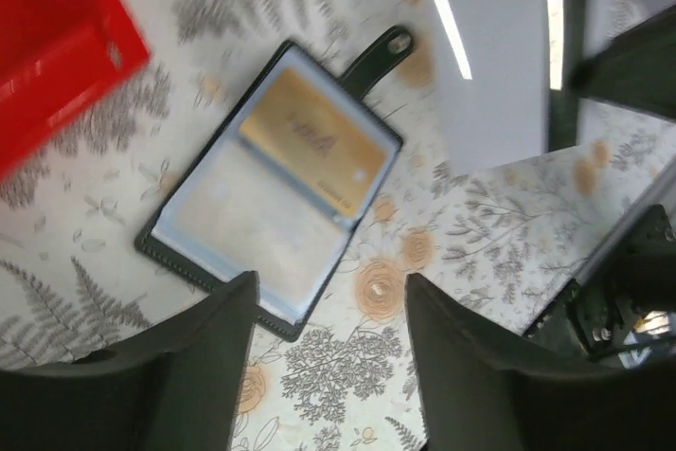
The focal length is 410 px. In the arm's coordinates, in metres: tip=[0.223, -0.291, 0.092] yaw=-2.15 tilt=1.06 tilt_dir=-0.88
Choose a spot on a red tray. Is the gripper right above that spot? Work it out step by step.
Red tray: at (36, 52)
Where the gripper would land: (261, 276)
Offset right in the image ≈ -0.103 m
Offset up in the image ≈ 0.087 m
Image right, in the arm's axes = (cos(yaw), sin(yaw)) = (cos(-2.15), sin(-2.15)) = (-0.547, -0.837)
Image up, in the arm's axes = (-sin(yaw), cos(yaw)) = (0.837, -0.547)
Move = offset right × image right + offset up × image up = -0.103 × (-0.547, -0.837) + 0.087 × (0.837, -0.547) = (0.129, 0.039) m
New position = tip + move = (0.223, -0.291) + (0.129, 0.039) = (0.352, -0.252) m
Distance to move = √(0.129² + 0.039²) = 0.135 m
Lined up (within 0.02 m)? 0.135 ≥ 0.02, so no
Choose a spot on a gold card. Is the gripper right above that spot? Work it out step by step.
Gold card: at (298, 128)
Where the gripper would land: (261, 276)
Offset right in the image ≈ 0.020 m
Offset up in the image ≈ 0.087 m
Image right, in the arm's axes = (cos(yaw), sin(yaw)) = (cos(-2.15), sin(-2.15)) = (-0.547, -0.837)
Image up, in the arm's axes = (-sin(yaw), cos(yaw)) = (0.837, -0.547)
Move = offset right × image right + offset up × image up = 0.020 × (-0.547, -0.837) + 0.087 × (0.837, -0.547) = (0.062, -0.064) m
New position = tip + move = (0.223, -0.291) + (0.062, -0.064) = (0.285, -0.355) m
Distance to move = √(0.062² + (-0.064)²) = 0.089 m
Lined up (within 0.02 m)? 0.089 ≥ 0.02, so no
